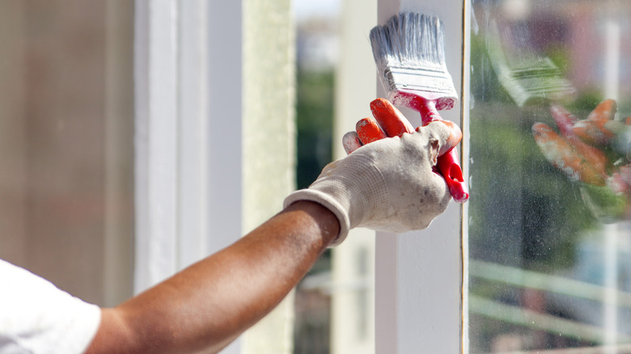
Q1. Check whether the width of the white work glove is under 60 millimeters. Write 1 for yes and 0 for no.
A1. 0

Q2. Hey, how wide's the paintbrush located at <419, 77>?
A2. 62 millimeters

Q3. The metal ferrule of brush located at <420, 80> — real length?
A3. 68 millimeters

